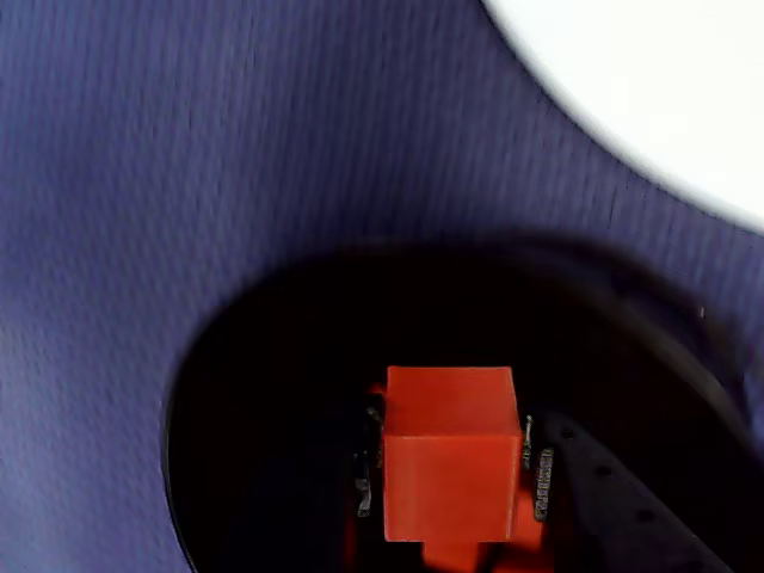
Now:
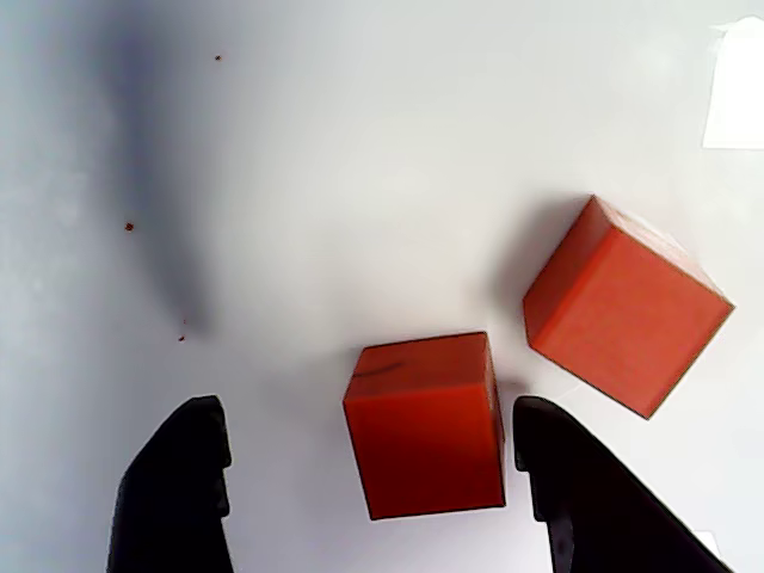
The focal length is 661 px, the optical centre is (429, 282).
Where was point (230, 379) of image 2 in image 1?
out of view
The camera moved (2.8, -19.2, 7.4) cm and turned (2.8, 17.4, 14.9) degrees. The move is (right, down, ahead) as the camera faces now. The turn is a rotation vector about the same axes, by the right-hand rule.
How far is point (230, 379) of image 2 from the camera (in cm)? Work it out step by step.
Match in image 1: out of view, so can't triangulate
Depth by eye ≈ 11.9 cm
